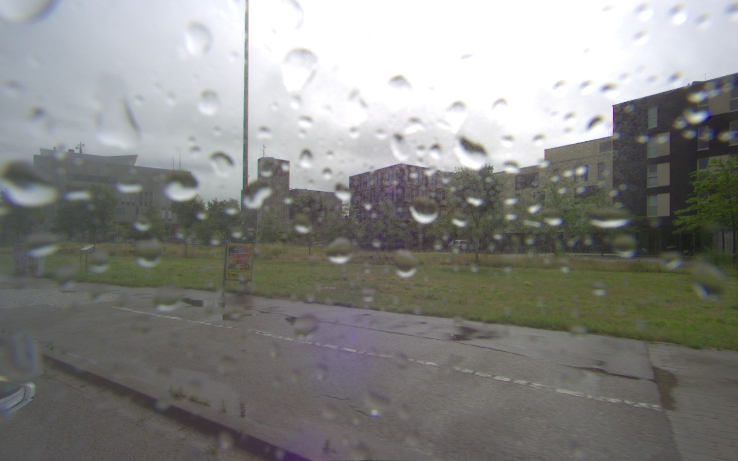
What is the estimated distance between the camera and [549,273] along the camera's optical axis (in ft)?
54.9

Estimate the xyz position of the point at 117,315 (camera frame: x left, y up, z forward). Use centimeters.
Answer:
(449, -134, 672)

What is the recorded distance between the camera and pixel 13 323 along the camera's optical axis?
6.30 m

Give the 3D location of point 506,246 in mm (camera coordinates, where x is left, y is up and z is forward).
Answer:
(-21769, -1303, 59883)

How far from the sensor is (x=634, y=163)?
1603 inches

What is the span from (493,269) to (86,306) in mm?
16423

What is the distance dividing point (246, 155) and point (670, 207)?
4405 centimetres

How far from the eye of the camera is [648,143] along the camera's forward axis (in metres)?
39.8

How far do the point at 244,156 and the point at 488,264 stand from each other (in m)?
15.2

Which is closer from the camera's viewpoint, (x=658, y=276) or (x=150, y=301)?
(x=150, y=301)

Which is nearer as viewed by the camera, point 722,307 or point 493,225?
point 722,307

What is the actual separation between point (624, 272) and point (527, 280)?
677cm

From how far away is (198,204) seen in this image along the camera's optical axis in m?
31.3

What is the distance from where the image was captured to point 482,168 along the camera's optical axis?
21.1 meters

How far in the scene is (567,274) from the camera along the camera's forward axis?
15798mm

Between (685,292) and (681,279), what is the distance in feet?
10.4

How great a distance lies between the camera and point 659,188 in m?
38.8

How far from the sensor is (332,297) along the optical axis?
338 inches

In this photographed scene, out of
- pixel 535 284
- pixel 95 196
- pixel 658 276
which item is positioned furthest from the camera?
pixel 95 196

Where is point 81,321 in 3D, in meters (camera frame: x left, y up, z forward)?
(4.74, -1.33, 6.22)

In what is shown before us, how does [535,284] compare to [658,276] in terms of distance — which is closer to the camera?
[535,284]

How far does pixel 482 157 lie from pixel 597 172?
135 feet

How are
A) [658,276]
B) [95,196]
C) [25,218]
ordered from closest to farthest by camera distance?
[658,276] → [95,196] → [25,218]
